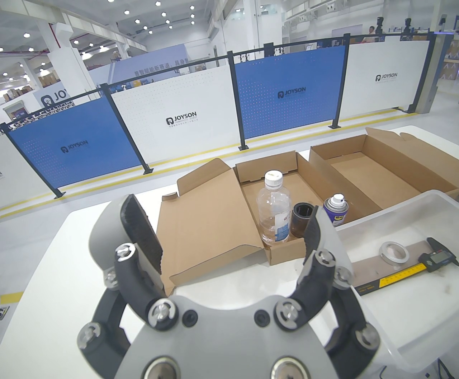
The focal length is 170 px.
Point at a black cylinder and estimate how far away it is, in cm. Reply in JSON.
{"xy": [302, 212], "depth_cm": 38.7}
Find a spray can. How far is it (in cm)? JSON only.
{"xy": [335, 205], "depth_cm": 32.5}
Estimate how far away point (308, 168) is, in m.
0.508
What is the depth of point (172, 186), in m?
0.641
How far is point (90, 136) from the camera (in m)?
2.138
